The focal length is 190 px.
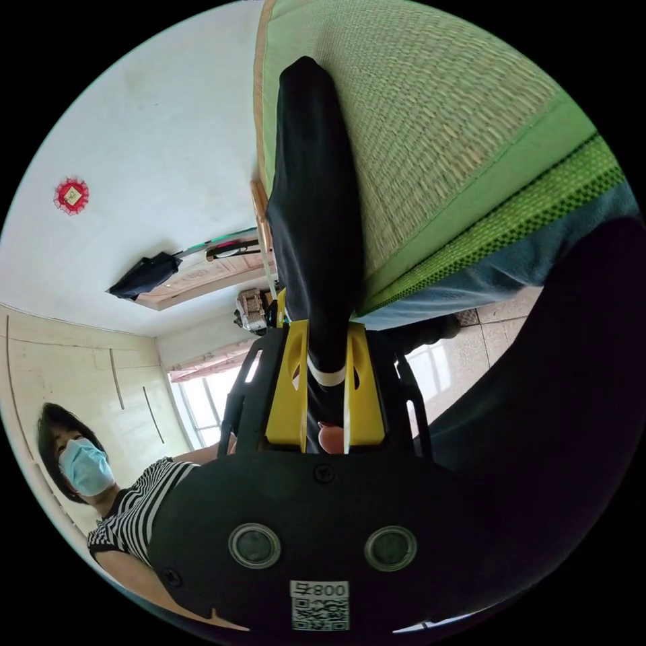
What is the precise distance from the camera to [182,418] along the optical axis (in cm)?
327.2

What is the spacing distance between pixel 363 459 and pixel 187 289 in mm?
2953

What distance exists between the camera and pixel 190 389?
343.2 cm

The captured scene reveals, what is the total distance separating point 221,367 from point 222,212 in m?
3.047

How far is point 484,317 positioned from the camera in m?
0.595

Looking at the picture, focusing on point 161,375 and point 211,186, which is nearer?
point 211,186

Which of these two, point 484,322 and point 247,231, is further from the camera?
point 247,231

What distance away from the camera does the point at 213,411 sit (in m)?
3.516

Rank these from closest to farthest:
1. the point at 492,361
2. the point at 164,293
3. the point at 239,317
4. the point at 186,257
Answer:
the point at 492,361
the point at 186,257
the point at 164,293
the point at 239,317

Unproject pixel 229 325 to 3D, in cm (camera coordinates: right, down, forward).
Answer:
(-190.3, -8.4, 346.1)

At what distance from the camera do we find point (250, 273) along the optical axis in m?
2.484

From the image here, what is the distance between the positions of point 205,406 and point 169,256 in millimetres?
3464

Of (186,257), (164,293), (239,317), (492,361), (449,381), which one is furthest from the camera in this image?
(239,317)

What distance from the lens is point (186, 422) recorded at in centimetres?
331.3

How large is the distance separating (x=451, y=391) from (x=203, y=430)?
479.6 centimetres

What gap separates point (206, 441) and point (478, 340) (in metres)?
5.135

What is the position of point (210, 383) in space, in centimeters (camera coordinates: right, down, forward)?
(-243.1, 113.6, 350.2)

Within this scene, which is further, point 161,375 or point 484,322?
point 161,375

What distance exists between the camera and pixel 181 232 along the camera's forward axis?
1123 millimetres

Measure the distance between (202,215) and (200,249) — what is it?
0.422 metres

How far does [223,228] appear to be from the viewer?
1.316 metres

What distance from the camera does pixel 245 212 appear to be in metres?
1.238

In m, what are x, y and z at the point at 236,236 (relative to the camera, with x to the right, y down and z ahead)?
(-0.788, -0.823, 1.454)
